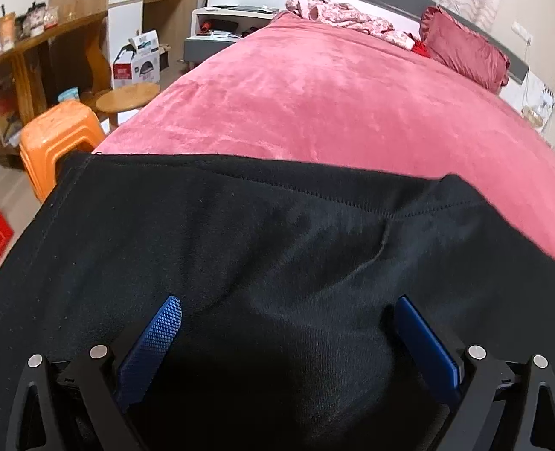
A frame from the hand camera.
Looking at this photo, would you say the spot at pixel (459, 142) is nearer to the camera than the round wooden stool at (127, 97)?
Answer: Yes
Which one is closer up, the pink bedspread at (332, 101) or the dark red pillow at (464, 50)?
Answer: The pink bedspread
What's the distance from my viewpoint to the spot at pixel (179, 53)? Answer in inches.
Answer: 62.7 inches
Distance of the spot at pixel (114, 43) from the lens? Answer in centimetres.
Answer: 83.1 centimetres
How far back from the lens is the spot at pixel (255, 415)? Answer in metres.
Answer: 0.082 metres
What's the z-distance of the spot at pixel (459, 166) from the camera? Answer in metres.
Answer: 0.258 metres
